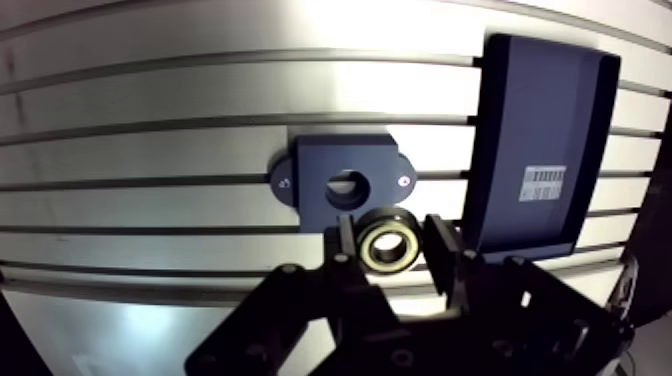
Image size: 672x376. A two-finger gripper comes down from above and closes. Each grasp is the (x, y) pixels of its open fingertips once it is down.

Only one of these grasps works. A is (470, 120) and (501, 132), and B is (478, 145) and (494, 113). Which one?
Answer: A

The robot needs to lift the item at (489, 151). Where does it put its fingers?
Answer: [[460, 102], [513, 119]]

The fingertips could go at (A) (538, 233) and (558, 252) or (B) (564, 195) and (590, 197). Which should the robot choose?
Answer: B

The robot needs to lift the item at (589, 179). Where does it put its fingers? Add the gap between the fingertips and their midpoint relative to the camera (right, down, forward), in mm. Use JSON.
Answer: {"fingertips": [[543, 261], [554, 224]], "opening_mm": 47, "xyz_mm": [239, 54, 350]}

